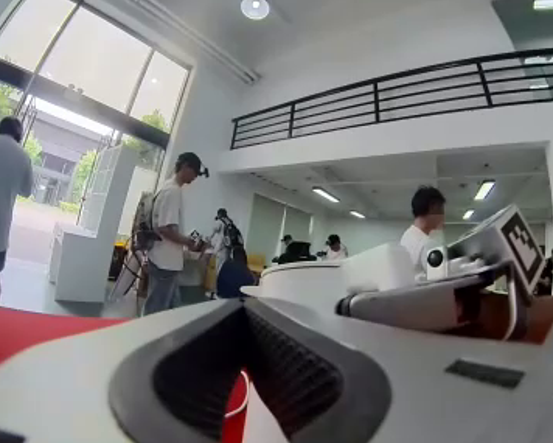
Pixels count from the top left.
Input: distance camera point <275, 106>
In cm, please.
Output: 369.1 cm.
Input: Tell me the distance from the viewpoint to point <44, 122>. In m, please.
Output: 2.040 m.
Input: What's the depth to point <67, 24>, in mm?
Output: 1777 mm.
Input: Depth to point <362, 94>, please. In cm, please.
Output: 282.7 cm.
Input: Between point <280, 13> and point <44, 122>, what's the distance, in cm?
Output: 432.6 cm.
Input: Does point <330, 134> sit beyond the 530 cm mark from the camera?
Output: No.
